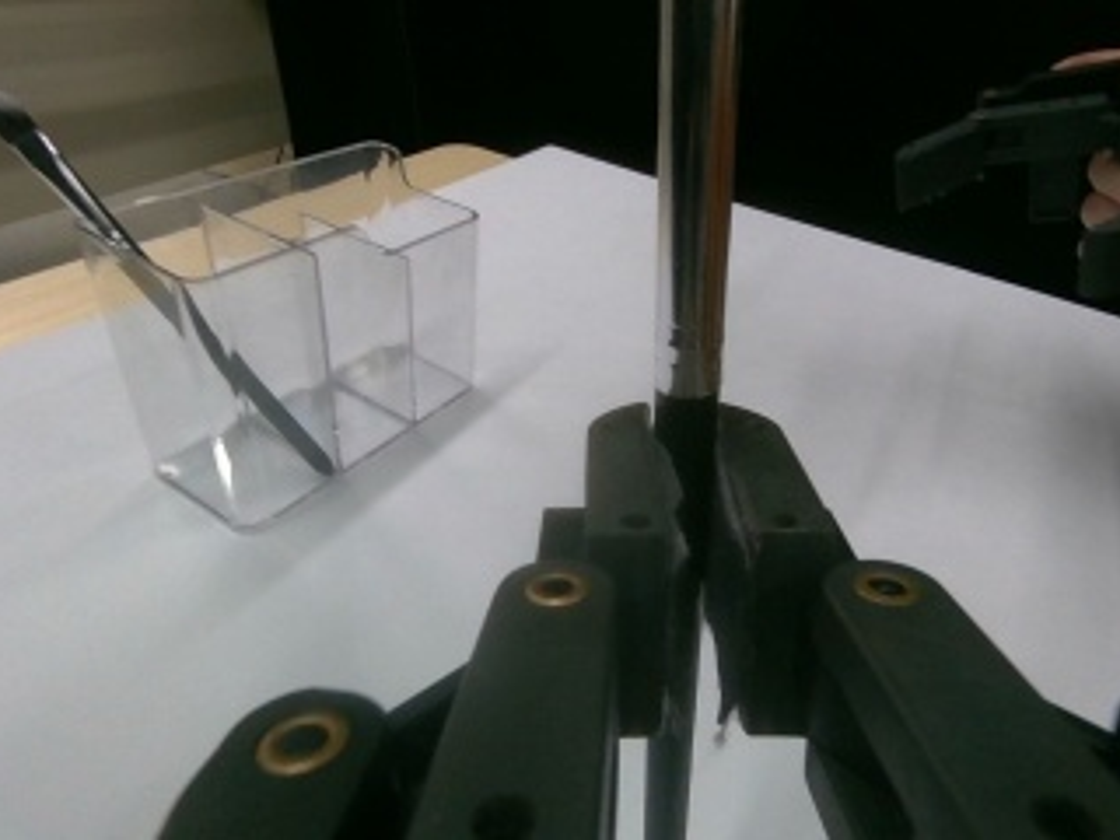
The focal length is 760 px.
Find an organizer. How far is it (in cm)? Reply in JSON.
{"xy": [292, 316], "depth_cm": 24.3}
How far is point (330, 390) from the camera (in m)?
0.27
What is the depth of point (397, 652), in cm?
23.8
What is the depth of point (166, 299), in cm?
21.9
